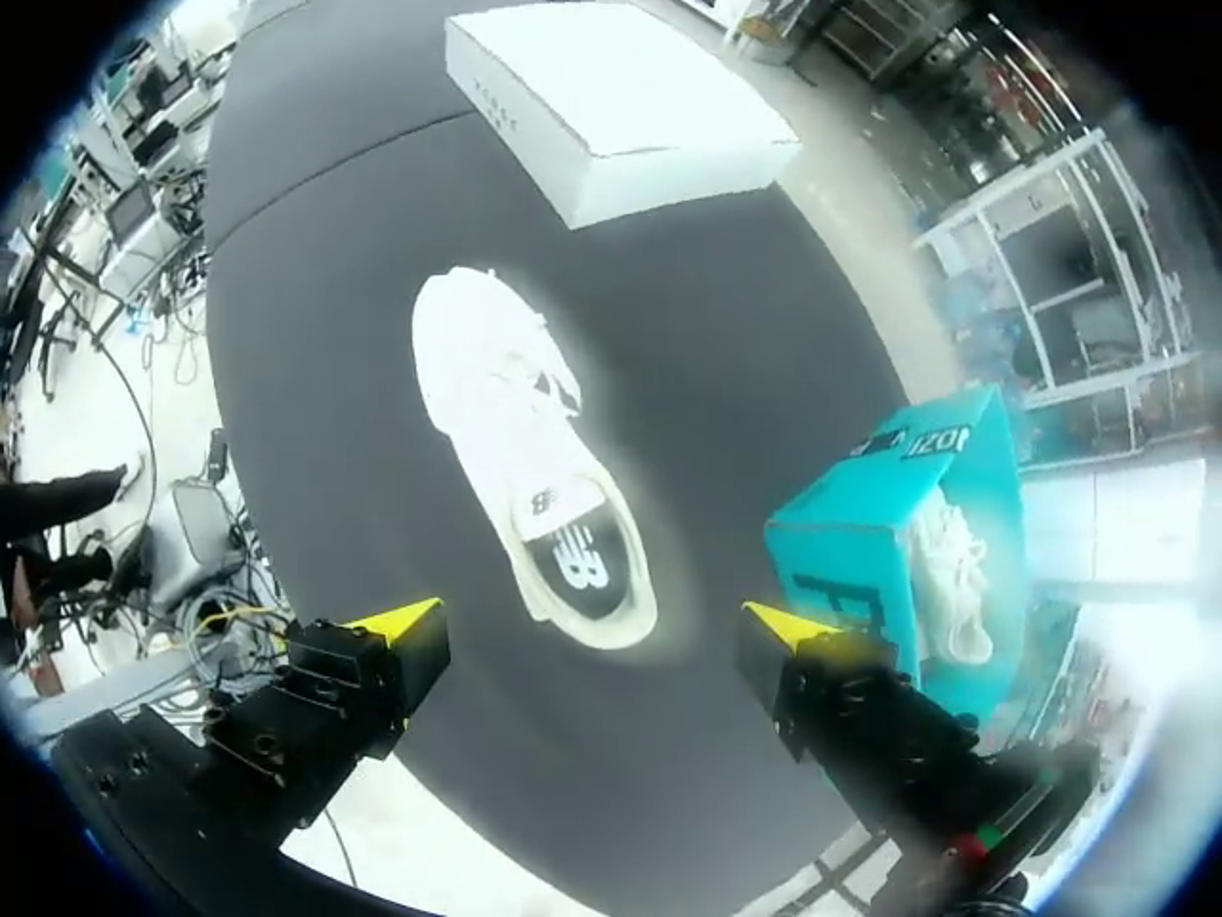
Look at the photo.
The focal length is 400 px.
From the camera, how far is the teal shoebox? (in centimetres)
approximately 25.4 cm
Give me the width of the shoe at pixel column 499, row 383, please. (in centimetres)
approximately 6.8 cm
